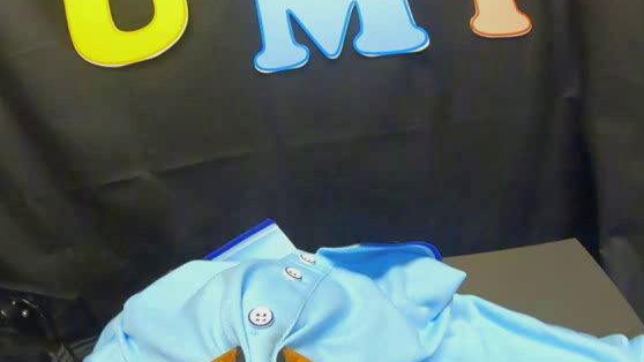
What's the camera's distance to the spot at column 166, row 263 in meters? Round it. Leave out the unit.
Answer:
0.85
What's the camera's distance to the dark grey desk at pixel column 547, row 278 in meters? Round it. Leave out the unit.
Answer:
0.23
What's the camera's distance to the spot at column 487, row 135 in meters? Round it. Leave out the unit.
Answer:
0.76
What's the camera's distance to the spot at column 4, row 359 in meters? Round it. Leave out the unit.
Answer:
0.35
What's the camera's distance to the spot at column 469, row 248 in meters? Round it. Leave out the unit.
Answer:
0.87
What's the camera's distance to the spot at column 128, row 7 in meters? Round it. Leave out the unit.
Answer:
0.64
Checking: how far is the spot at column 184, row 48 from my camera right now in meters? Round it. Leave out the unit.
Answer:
0.70
